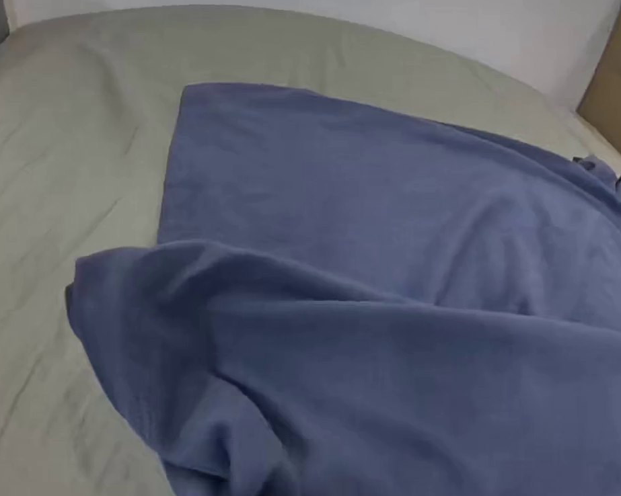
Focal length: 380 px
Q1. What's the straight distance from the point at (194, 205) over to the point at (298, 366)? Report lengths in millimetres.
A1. 107

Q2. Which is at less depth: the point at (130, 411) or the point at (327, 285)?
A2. point at (130, 411)

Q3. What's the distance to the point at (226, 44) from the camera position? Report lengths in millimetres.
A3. 472

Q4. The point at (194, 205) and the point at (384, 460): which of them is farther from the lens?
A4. point at (194, 205)

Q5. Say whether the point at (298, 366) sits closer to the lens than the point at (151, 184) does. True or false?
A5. True

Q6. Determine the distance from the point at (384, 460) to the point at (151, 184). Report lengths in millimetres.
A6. 189

